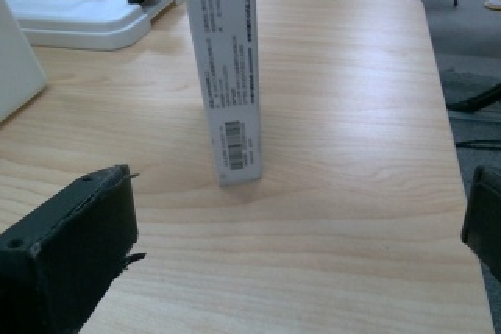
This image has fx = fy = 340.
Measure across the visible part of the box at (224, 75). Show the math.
Physical size: about 2.8 cm
Edge pixels: (200, 78), (258, 73)
Size in pixels = sqrt((258 - 200)^2 + (78 - 73)^2) = 58 px
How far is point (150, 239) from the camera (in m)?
0.189
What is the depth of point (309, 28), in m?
0.375
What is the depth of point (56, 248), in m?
0.060
